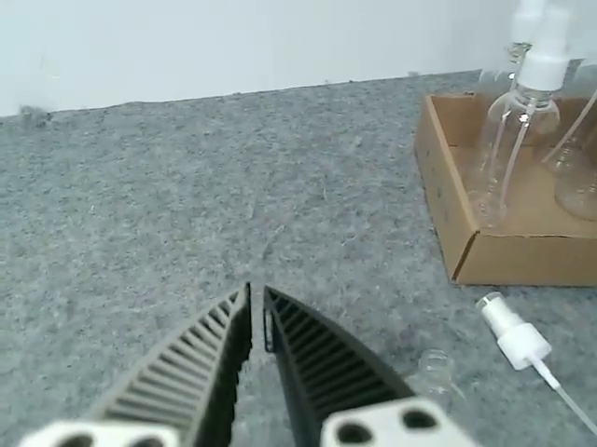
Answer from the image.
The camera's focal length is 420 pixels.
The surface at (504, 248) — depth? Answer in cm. 27.8 cm
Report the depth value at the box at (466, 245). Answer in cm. 28.4 cm
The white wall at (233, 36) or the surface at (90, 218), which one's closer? the surface at (90, 218)
